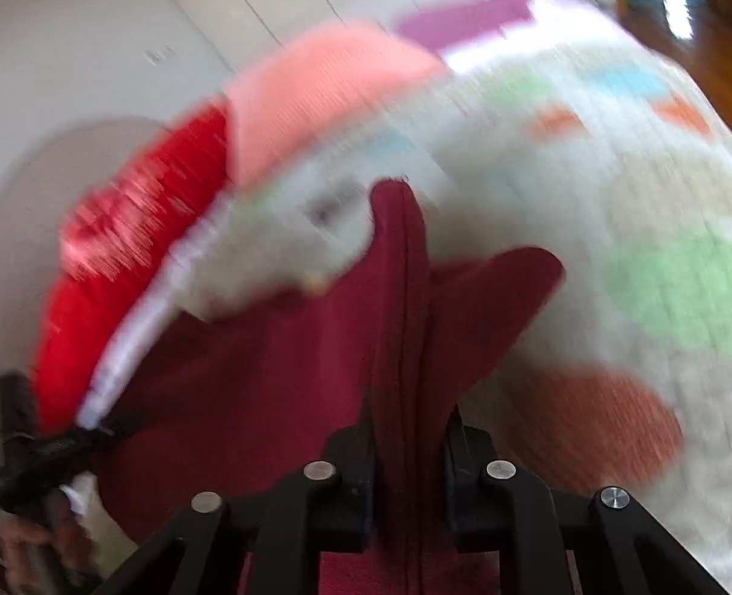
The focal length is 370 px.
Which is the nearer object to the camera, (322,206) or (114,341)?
(322,206)

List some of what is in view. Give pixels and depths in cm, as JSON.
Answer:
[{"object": "bedspread", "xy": [672, 300], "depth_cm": 14.1}]

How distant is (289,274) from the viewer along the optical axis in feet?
1.234

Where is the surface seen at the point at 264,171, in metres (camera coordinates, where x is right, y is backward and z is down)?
(-0.174, -0.586, -0.210)

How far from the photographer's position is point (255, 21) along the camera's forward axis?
1612mm

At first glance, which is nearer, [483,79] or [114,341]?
[483,79]

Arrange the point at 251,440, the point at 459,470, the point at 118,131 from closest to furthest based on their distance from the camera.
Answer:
the point at 459,470 → the point at 251,440 → the point at 118,131

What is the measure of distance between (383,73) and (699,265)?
51.9 cm

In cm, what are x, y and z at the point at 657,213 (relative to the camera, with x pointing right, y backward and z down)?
(17.5, -17.0, -5.3)

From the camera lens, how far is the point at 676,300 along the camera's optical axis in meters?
0.139

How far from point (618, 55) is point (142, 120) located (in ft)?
6.271

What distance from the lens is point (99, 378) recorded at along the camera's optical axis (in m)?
0.565

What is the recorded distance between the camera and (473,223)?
10.38 inches

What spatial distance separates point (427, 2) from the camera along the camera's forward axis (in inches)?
55.86

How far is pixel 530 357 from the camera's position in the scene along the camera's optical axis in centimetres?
17.5

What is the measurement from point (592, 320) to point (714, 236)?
0.095 m

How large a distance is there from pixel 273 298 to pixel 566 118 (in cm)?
32.6

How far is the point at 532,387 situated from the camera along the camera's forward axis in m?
0.165
